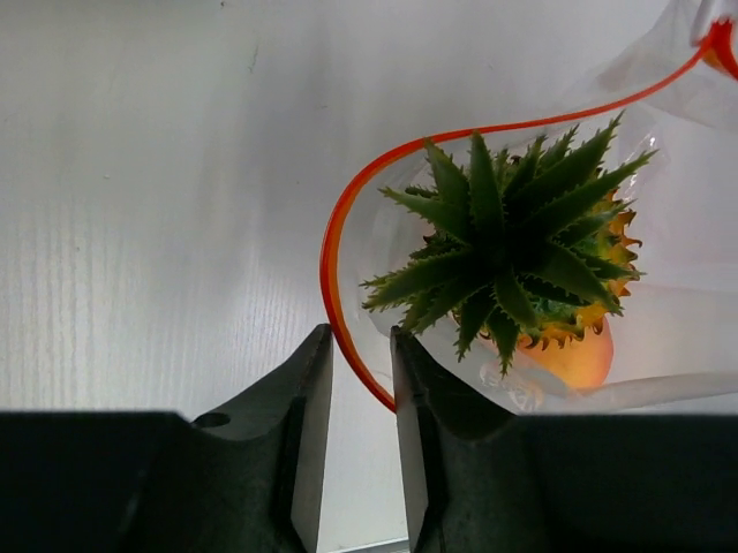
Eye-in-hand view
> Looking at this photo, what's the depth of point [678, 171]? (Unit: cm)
40.7 cm
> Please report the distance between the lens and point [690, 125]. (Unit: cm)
40.5 cm
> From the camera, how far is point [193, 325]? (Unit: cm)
25.6 cm
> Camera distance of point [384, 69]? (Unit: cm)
28.6 cm
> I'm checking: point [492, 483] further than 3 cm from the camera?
Yes
